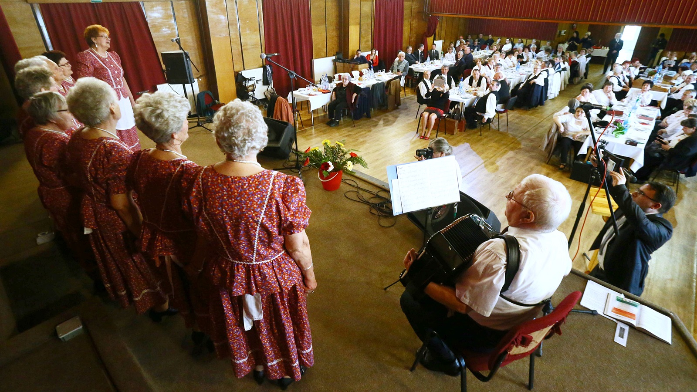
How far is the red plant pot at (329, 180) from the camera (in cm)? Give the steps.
Opposite edges: (317, 175), (342, 175)
True size parallel to the image plane ~ 29.3 cm
Apparent size = 342 - 317 = 25 px
Focal length ~ 340 px
Depth = focal length * true size / apparent size = 340 * 29.3 / 25 = 398.5 cm
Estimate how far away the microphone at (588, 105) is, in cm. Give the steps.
Opposite edges: (567, 105), (610, 107)
True size parallel to the image plane ~ 29.1 cm
Apparent size = sqrt((610 - 567)**2 + (107 - 105)**2) = 43 px
Depth = focal length * true size / apparent size = 340 * 29.1 / 43 = 230.1 cm
